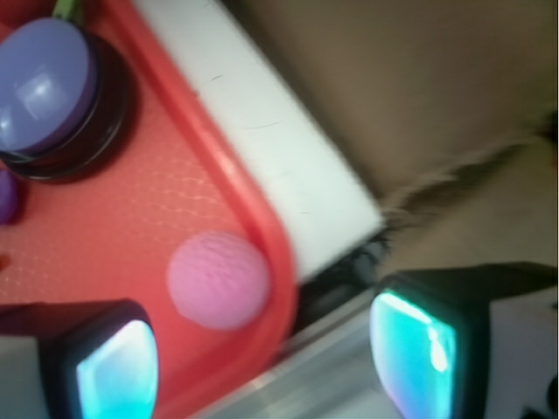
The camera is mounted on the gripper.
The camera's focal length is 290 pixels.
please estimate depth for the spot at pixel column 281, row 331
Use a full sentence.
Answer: Seen from the camera, the spot at pixel column 281, row 331 lies at a depth of 123 mm.
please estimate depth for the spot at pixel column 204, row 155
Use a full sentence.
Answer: Seen from the camera, the spot at pixel column 204, row 155 lies at a depth of 137 mm.
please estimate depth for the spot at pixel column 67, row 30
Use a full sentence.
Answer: Seen from the camera, the spot at pixel column 67, row 30 lies at a depth of 115 mm.
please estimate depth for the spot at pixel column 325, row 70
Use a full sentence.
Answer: Seen from the camera, the spot at pixel column 325, row 70 lies at a depth of 132 mm.
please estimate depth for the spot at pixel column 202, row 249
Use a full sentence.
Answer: Seen from the camera, the spot at pixel column 202, row 249 lies at a depth of 112 mm.
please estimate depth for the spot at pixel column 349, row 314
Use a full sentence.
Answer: Seen from the camera, the spot at pixel column 349, row 314 lies at a depth of 140 mm.
